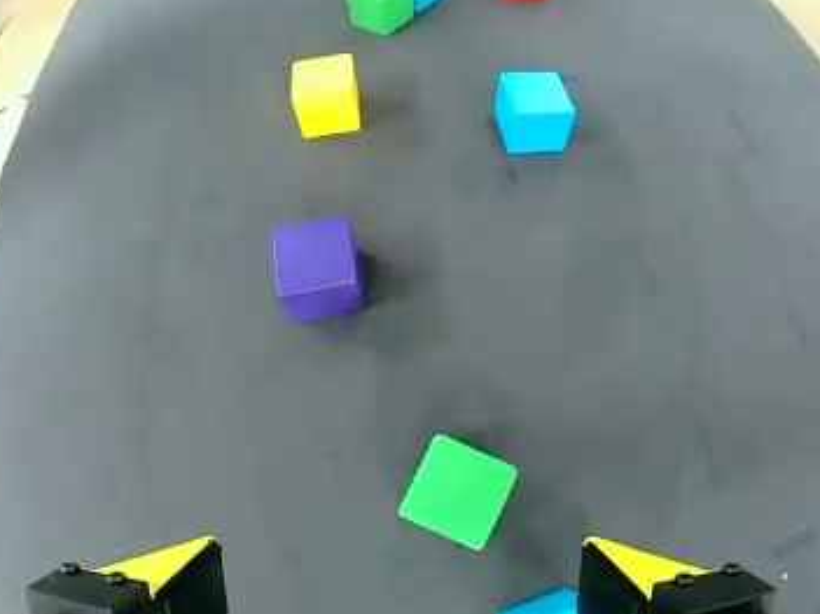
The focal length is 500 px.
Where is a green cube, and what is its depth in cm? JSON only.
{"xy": [459, 493], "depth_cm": 15.4}
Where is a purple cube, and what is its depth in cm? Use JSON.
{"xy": [318, 278], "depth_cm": 17.6}
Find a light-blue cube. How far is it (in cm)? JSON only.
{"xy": [536, 110], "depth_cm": 19.7}
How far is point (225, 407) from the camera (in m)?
0.195
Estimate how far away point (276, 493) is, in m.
0.186
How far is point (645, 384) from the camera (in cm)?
19.3
